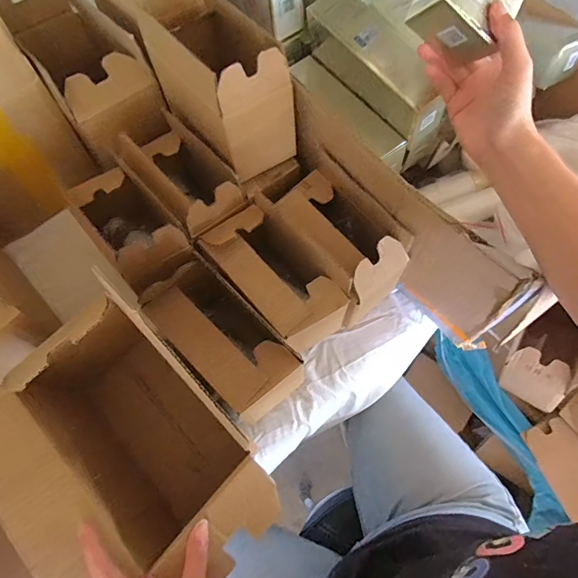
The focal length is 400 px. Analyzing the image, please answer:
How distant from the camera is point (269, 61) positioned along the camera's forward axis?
41.6 cm

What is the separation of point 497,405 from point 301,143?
616 millimetres

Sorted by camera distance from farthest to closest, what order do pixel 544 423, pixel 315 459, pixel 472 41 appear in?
pixel 315 459 → pixel 544 423 → pixel 472 41

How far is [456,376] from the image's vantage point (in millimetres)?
845

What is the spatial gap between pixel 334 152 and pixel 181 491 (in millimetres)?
467

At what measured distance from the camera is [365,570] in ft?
1.311

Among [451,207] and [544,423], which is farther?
[544,423]

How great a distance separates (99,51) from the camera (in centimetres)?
69.4

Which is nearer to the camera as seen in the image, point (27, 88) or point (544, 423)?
point (27, 88)

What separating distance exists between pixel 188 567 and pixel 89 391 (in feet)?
0.865

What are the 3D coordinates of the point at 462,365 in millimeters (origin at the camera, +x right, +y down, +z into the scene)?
(354, 156, 818)

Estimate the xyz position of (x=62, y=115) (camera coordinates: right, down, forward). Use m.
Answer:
(-0.322, -0.247, 0.571)

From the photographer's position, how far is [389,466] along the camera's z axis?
59.7cm

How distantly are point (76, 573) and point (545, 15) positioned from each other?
80.9cm

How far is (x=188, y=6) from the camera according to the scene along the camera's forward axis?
49.7 centimetres

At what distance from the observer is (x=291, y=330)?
1.533 feet

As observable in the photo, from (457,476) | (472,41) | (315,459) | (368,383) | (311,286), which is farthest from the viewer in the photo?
(315,459)

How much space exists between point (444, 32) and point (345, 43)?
136 mm

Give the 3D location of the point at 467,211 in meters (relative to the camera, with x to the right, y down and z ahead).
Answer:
(0.245, -0.106, 0.551)

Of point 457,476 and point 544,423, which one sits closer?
point 457,476

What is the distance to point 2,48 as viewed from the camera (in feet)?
1.536

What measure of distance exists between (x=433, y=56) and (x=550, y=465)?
68.0 cm

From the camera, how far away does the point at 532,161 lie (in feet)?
1.146
